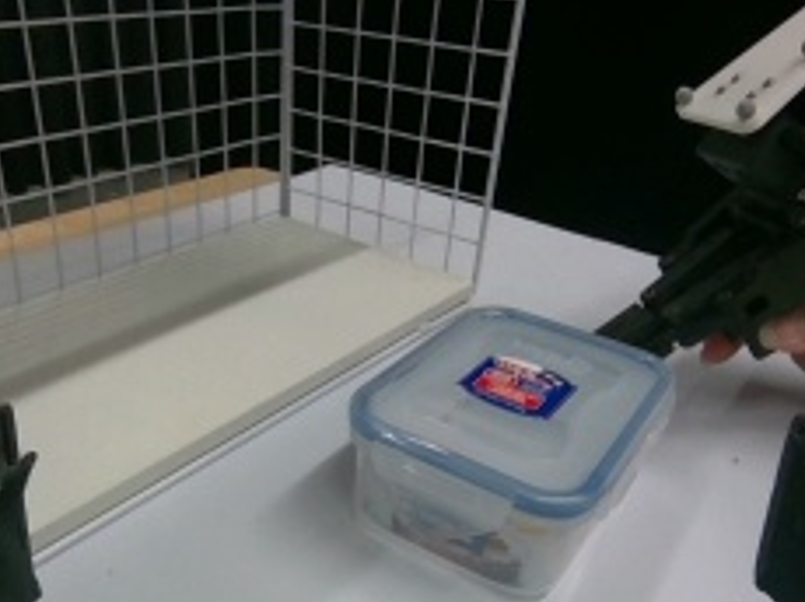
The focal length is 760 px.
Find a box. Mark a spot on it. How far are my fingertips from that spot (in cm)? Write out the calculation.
Where the fingertips would meet: at (386, 463), depth ≈ 11.4 cm
Box: at (509, 418), depth ≈ 27.0 cm
Forward = object depth − fingertip depth = 27.0 − 11.4 = 15.6 cm
Right of the fingertips ≈ 5.7 cm
Down from the fingertips ≈ -0.6 cm
Straight-line distance = √(forward² + right² + down²) = √(15.6² + 5.7² + (-0.6)²) = 16.6 cm
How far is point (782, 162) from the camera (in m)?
0.285
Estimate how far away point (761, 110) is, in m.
0.271
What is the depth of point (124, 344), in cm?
36.8
